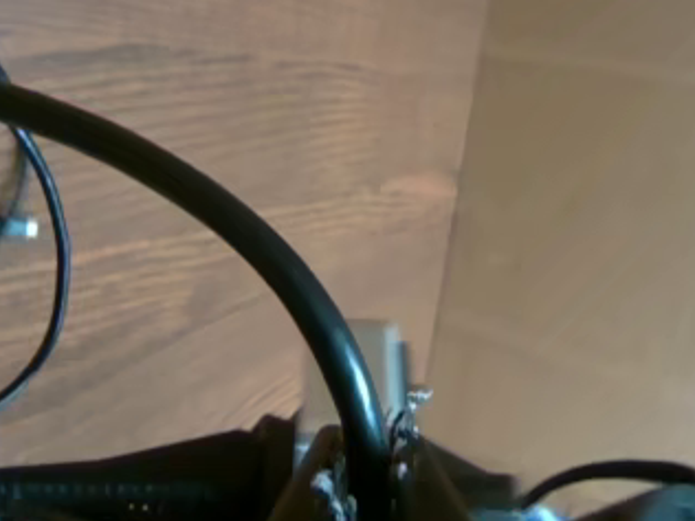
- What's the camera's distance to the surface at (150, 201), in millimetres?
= 447
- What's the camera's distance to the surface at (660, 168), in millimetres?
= 830
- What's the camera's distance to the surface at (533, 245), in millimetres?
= 921
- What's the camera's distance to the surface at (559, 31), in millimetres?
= 849
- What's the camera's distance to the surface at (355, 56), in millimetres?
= 621
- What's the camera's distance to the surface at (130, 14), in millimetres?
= 393
